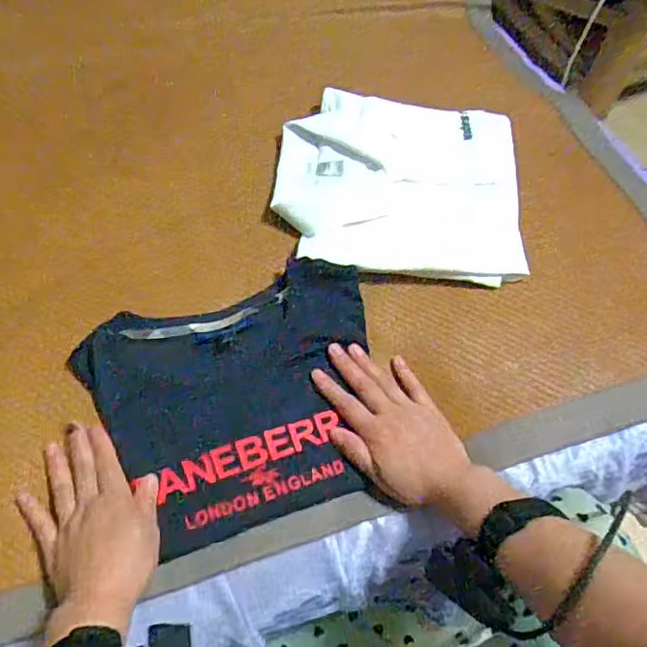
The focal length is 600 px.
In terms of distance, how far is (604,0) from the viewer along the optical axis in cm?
107.7

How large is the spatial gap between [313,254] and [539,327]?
0.780 ft

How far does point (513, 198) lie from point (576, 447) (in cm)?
26.0

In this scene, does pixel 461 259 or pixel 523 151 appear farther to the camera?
pixel 523 151

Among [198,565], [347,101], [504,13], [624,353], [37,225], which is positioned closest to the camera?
[198,565]

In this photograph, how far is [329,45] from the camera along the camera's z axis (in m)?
0.796

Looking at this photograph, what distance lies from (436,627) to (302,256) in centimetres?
38.9

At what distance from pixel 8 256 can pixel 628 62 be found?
1.093 metres

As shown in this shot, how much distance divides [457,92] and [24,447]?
0.631 meters

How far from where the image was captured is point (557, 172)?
67.4cm

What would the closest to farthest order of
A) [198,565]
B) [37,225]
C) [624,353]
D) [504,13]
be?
[198,565], [624,353], [37,225], [504,13]

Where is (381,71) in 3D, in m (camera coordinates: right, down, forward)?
(0.075, -0.330, 0.782)

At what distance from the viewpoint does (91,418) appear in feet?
1.753

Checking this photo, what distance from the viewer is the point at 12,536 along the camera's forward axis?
48.5 centimetres

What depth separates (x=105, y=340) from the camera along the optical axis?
56.2 centimetres

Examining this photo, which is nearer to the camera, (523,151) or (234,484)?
(234,484)

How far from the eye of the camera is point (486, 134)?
68.5 centimetres

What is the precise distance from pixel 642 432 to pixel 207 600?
16.62 inches

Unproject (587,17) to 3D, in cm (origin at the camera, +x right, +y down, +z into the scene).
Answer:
(49.2, -56.9, 111.4)

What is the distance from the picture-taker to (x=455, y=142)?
2.211 ft

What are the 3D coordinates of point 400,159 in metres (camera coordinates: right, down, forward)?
(0.084, -0.180, 0.655)

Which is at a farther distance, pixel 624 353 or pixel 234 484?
pixel 624 353

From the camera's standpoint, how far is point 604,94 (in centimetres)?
115.4
